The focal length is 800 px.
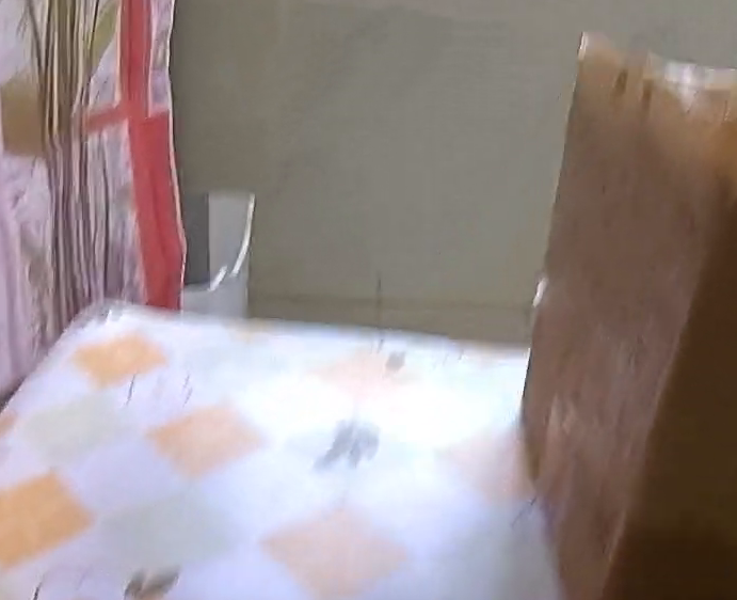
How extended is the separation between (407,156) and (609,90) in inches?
45.81

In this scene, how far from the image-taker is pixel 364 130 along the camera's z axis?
4.695 ft

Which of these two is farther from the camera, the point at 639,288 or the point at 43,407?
the point at 43,407

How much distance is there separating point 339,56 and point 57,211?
0.905 metres

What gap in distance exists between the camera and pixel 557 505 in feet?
1.170

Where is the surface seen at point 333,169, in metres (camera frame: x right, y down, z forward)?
(-0.069, -0.242, 1.466)

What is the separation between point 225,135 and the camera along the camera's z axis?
1423mm

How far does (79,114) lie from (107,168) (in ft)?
0.224

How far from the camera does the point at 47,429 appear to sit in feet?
1.406

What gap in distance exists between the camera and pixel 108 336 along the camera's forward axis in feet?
1.713

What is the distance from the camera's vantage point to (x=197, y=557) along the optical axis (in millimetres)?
346

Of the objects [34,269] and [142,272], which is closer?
[34,269]

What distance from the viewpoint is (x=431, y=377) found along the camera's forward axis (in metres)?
0.494

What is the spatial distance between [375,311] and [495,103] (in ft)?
1.546

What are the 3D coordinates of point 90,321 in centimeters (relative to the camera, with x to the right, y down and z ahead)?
(-19.7, 0.8, 54.3)

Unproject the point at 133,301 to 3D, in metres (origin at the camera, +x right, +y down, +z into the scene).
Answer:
(-0.211, -0.006, 0.701)

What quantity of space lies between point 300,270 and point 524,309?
0.451 meters

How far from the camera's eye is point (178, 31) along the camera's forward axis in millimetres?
1334

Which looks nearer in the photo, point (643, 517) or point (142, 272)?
point (643, 517)

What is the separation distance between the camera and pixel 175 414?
0.444 meters

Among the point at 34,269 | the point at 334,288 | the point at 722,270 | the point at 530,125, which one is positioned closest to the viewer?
the point at 722,270

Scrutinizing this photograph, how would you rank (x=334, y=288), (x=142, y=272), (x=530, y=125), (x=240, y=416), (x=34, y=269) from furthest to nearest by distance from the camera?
(x=334, y=288) > (x=530, y=125) > (x=142, y=272) > (x=34, y=269) > (x=240, y=416)

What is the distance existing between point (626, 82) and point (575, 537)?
18.9 cm
